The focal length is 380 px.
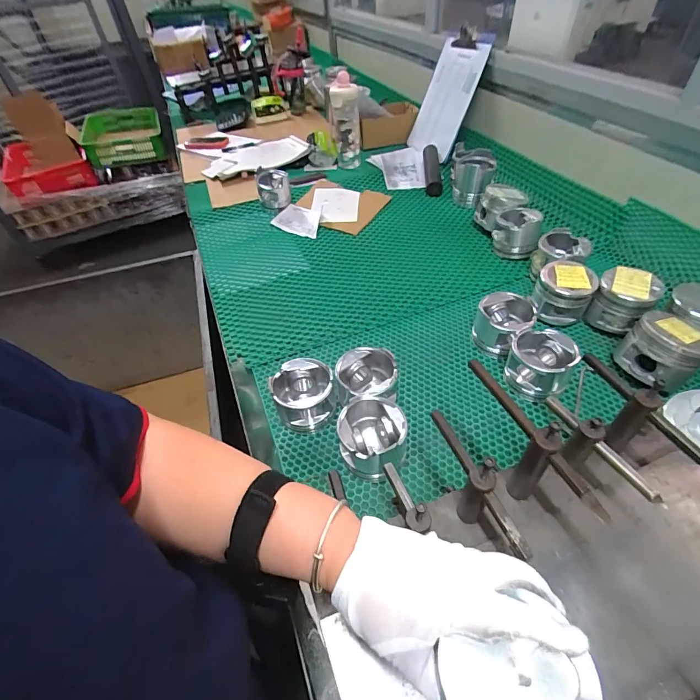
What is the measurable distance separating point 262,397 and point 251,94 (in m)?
2.10

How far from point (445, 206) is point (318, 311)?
53.0cm

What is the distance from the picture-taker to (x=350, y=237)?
100.6cm

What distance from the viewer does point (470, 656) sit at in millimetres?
246

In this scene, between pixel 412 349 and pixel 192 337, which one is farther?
pixel 192 337

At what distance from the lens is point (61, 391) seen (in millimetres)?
252

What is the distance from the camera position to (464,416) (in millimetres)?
623

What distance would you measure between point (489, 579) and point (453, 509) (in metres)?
0.14

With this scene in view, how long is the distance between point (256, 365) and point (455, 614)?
0.56m

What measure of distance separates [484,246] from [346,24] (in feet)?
5.97

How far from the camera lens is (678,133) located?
0.75 meters

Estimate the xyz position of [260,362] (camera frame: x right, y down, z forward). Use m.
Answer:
(-0.171, 0.024, 0.732)

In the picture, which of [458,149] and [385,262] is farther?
[458,149]

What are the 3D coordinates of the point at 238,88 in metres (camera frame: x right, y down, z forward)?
(-0.600, -1.414, 2.071)

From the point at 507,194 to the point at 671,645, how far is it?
857 millimetres

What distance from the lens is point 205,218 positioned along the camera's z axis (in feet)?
3.72

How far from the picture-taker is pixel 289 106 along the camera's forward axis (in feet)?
6.33

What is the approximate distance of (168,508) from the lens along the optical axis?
281 mm

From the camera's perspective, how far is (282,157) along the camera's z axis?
1.43 metres

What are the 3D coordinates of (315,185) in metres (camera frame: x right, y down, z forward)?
(-0.110, -0.515, 1.201)

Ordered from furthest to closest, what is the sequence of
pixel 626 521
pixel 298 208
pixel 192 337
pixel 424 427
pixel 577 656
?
pixel 192 337, pixel 298 208, pixel 424 427, pixel 626 521, pixel 577 656

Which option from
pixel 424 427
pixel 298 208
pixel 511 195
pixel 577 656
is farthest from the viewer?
pixel 298 208

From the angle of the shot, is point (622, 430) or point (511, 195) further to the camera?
point (511, 195)
